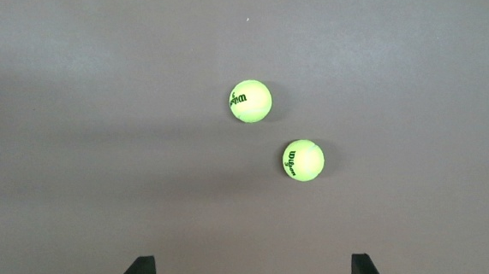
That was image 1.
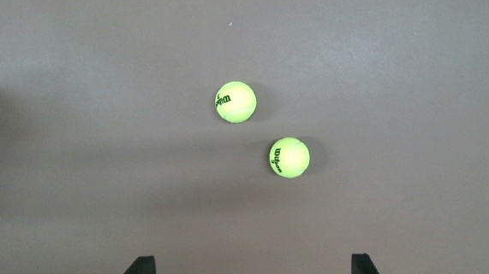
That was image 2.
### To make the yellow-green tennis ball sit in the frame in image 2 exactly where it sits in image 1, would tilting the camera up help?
no

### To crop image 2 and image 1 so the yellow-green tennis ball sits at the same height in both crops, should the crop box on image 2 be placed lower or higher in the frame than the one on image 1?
lower

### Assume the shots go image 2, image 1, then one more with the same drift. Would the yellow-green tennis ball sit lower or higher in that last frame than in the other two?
higher

